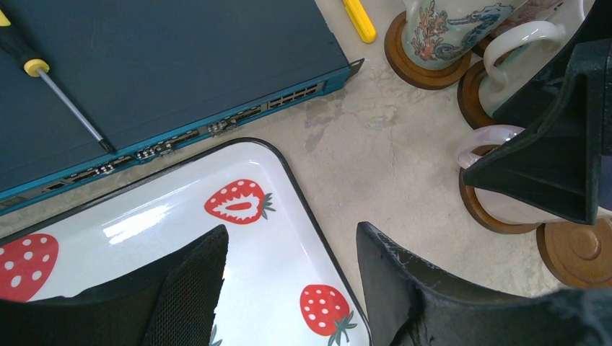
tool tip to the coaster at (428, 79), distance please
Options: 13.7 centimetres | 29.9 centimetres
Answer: 29.9 centimetres
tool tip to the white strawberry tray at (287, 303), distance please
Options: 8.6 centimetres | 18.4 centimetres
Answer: 18.4 centimetres
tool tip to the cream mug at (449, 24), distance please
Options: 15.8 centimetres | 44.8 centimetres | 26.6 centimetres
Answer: 26.6 centimetres
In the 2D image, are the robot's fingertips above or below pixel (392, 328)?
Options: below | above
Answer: above
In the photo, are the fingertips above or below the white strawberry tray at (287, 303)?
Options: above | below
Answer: above
